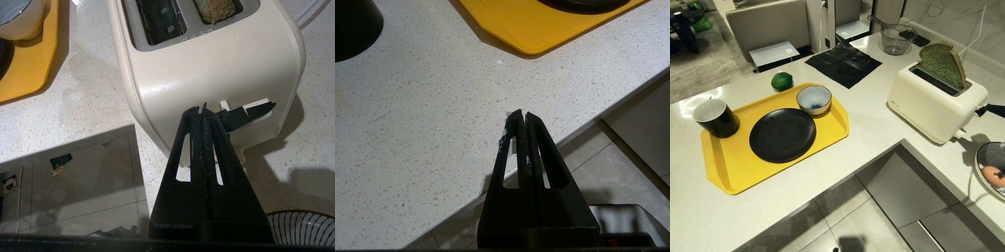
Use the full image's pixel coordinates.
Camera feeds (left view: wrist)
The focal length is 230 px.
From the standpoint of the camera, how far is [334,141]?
0.263m

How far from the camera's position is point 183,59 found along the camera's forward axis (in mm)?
151

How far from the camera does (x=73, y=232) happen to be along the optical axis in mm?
1219

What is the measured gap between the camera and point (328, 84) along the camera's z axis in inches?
11.50

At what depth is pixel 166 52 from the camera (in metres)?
0.156

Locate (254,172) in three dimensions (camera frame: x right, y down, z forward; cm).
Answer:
(10.5, 5.7, 26.9)

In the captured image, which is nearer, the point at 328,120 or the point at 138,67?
the point at 138,67

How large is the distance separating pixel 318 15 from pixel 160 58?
320mm

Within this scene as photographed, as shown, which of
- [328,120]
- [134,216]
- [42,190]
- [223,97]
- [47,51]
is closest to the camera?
[223,97]

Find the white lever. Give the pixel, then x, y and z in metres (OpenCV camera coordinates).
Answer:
[257,102], at (0.059, -0.015, 0.147)

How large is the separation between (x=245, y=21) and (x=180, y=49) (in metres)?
0.048

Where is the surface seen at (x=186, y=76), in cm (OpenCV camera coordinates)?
(1.2, -3.2, 14.7)

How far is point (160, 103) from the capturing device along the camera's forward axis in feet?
0.496

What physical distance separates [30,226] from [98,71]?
128.4 cm

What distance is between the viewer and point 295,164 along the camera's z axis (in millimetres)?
263

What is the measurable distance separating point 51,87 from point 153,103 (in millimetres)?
322

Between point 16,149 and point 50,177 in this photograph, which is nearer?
point 16,149

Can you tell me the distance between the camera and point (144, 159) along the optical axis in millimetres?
301
